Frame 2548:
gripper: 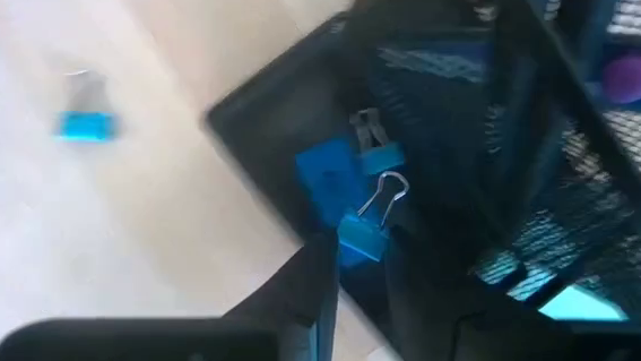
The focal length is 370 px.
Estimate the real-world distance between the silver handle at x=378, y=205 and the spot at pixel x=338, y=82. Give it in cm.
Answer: 4.7 centimeters
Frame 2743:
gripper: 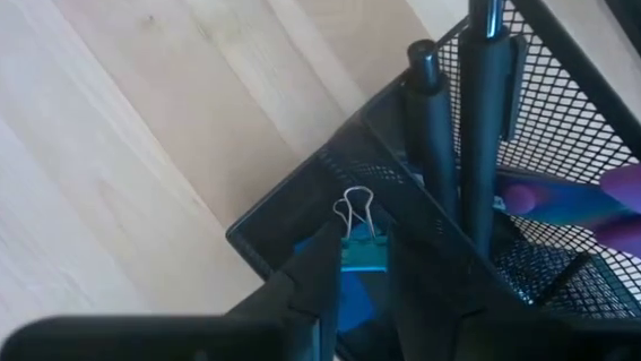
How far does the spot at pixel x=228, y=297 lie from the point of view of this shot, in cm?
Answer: 17.2 centimeters
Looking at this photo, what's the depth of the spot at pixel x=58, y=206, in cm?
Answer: 16.6 centimeters
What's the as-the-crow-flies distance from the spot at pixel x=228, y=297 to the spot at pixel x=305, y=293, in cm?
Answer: 11.9 centimeters
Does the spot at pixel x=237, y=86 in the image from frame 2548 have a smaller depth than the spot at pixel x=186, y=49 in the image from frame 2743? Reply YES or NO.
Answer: YES
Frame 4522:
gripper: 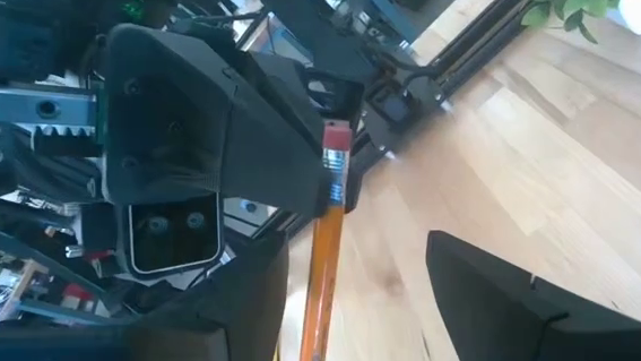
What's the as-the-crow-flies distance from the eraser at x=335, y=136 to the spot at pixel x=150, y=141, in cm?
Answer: 5.9 centimeters
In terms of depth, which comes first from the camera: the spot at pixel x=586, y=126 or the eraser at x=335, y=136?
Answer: the eraser at x=335, y=136
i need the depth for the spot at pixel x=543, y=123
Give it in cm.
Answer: 39.2 centimeters
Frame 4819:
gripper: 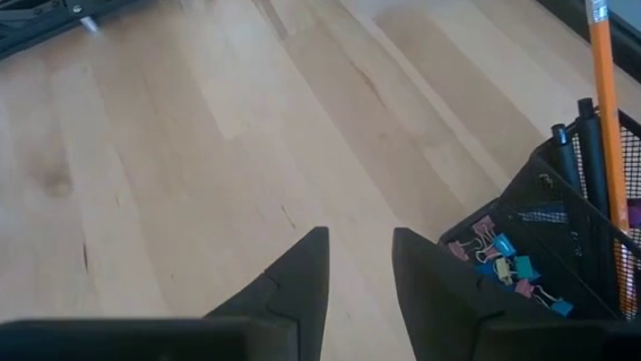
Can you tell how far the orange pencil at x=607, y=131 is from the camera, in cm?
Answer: 17.6 centimeters
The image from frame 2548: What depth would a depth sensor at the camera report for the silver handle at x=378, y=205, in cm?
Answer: 13.6 centimeters
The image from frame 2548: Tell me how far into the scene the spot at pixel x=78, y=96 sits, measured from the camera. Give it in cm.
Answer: 13.5 centimeters
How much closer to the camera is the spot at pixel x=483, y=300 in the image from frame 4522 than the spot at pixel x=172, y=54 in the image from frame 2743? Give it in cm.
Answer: 10.0 centimeters
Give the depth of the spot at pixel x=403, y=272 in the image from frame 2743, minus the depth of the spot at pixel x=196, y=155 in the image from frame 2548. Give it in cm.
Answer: -5.6 centimeters
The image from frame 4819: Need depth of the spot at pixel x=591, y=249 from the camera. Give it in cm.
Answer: 19.9 centimeters
